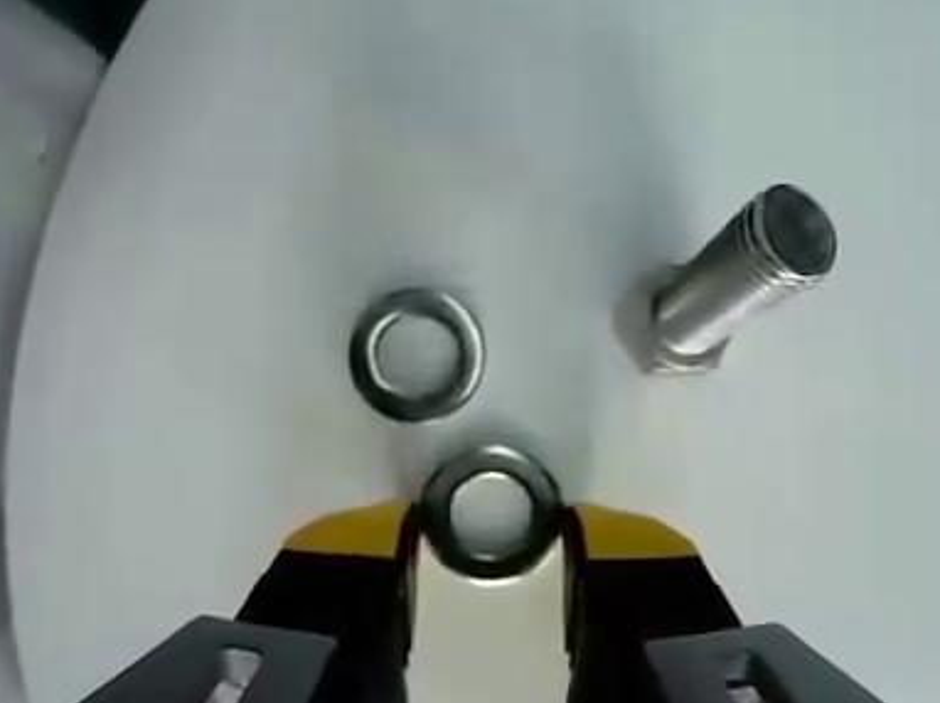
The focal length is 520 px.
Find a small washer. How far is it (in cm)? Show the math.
Position in the image: (404, 306)
Endpoints: (350, 355), (483, 355)
Size in pixels = 483 − 350 = 133 px
Real size ≈ 3.6 cm
Distance = focal length × real size / size in pixels = 520 × 3.6 / 133 = 14.1 cm
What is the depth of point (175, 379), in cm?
13.5
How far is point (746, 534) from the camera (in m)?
0.118
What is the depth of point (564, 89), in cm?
16.5
